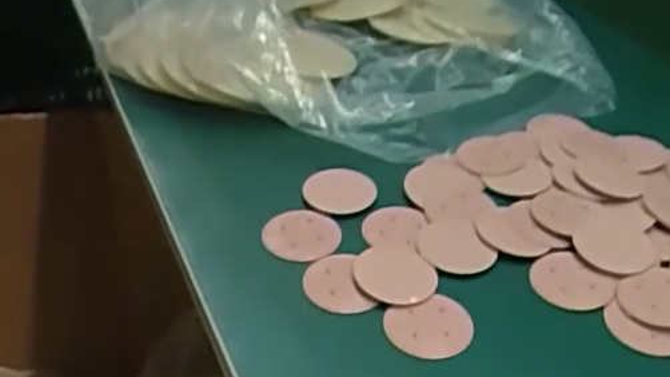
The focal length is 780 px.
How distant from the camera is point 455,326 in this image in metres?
0.39

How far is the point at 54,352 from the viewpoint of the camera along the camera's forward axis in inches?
36.92

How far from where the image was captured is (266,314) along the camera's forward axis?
15.72 inches

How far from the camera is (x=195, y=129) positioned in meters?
0.52

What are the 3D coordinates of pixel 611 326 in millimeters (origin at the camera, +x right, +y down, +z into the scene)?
(139, 69, 389)

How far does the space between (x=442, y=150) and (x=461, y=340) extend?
0.16 m

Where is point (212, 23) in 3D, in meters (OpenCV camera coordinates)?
(-0.076, -0.103, 0.486)

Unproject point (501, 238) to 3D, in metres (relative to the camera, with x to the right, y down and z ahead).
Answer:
(0.092, 0.028, 0.430)

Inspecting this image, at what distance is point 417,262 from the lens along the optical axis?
0.41m

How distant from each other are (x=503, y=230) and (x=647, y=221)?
0.276ft

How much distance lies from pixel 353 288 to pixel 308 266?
0.03 meters

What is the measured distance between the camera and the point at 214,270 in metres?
0.44

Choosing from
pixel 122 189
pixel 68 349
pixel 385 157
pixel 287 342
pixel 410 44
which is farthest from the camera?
pixel 68 349

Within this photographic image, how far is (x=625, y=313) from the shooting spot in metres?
0.39

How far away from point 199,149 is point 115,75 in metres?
0.10

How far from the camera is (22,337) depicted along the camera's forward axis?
0.94 metres

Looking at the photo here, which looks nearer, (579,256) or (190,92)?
(579,256)

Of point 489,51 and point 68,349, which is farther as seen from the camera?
point 68,349

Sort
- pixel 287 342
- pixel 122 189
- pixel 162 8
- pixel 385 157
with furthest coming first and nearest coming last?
pixel 122 189 → pixel 162 8 → pixel 385 157 → pixel 287 342

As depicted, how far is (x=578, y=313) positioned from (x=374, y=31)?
0.30 meters

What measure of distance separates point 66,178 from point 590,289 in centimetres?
56.0

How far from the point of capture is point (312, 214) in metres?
0.44

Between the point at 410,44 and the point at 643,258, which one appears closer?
the point at 643,258
